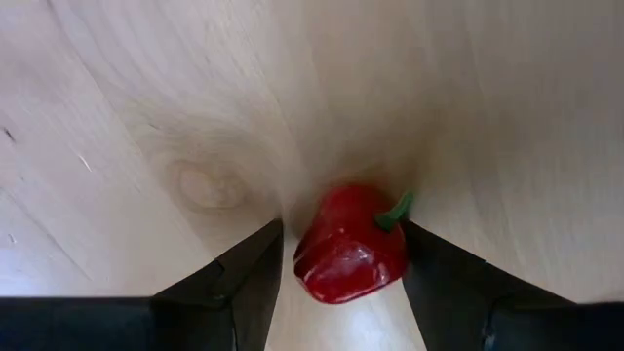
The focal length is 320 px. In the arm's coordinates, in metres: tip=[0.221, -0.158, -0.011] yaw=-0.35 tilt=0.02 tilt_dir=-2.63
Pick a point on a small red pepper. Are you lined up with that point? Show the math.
Small red pepper: at (349, 246)
Spot straight below the gripper: (344, 234)
Offset right in the picture ≈ 0.000 m
Offset up in the picture ≈ 0.009 m (measured in the arm's xy plane; from this camera angle, the point appears below the landing spot)
Picture right, in the arm's axes = (cos(yaw), sin(yaw)) = (cos(-0.35), sin(-0.35)) = (0.939, -0.343)
Picture up, in the arm's axes = (-sin(yaw), cos(yaw)) = (0.343, 0.939)
Move = offset right × picture right + offset up × picture up = 0.000 × (0.939, -0.343) + 0.009 × (0.343, 0.939) = (0.003, 0.008) m
Goal = tip + move = (0.221, -0.158) + (0.003, 0.008) = (0.224, -0.150) m
Length of the move = √(0.003² + 0.008²) = 0.009 m
Lined up (within 0.02 m)? 0.009 < 0.02, so yes
